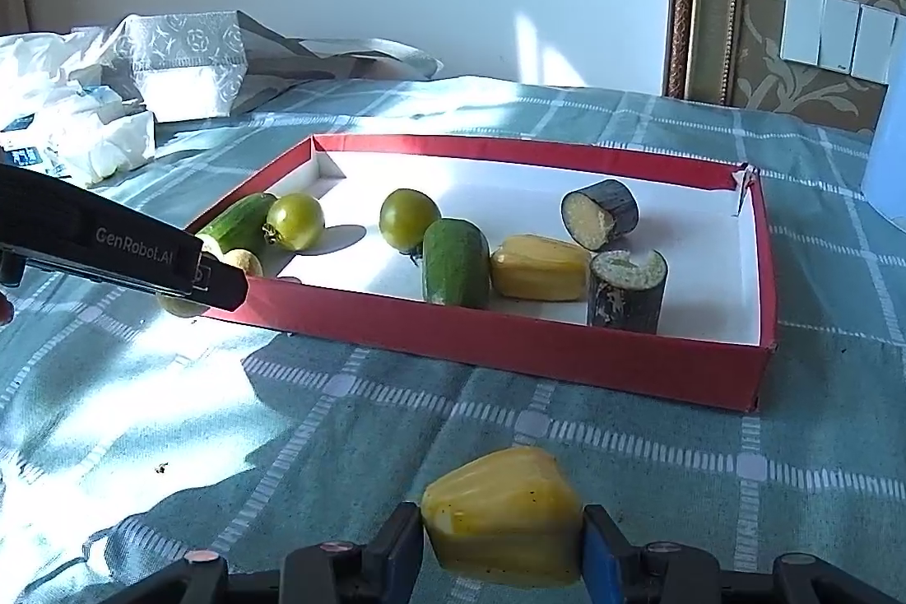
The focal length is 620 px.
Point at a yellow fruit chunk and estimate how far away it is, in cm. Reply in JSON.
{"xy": [503, 518], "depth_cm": 12.5}
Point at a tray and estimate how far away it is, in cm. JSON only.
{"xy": [713, 359], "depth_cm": 23.3}
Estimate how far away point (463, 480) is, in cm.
13.2
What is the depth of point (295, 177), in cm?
41.3
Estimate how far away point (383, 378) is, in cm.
27.1
